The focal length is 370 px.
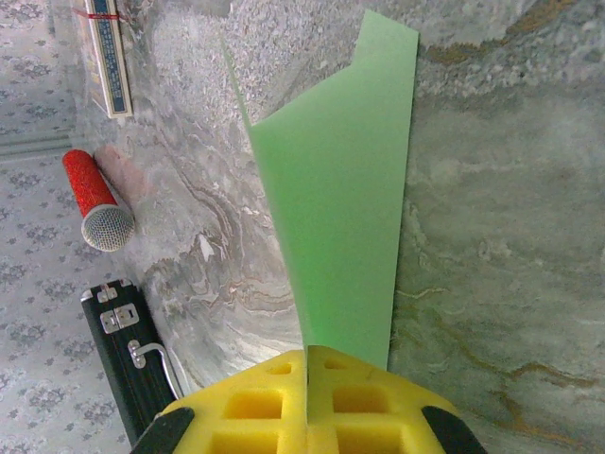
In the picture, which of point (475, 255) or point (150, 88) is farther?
point (150, 88)

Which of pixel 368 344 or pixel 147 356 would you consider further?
pixel 147 356

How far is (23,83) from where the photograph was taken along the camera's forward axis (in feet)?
1.94

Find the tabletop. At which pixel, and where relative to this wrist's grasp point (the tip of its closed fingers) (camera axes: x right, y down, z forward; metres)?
[492,284], offset (0.043, -0.022, -0.008)

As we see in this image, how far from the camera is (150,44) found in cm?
22.4

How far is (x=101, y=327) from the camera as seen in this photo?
1.503 ft

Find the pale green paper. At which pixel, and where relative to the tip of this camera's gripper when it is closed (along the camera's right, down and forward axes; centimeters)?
[340,236], offset (1.1, -3.2, 3.1)

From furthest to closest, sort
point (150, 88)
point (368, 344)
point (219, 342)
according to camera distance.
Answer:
1. point (219, 342)
2. point (150, 88)
3. point (368, 344)

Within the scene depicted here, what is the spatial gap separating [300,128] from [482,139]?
2.52 inches

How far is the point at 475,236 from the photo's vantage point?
86 mm

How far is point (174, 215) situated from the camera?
0.28m

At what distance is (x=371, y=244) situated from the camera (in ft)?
0.37

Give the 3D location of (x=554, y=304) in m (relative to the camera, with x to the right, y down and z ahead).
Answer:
(0.052, 0.016, 0.076)

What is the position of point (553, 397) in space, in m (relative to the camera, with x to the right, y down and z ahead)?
(0.055, 0.038, 0.081)

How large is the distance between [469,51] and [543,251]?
0.143 ft

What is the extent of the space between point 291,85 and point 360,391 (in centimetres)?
9.8

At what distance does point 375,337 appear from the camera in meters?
0.12

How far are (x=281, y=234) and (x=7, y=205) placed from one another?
0.76 m

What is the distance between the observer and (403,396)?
6.7cm
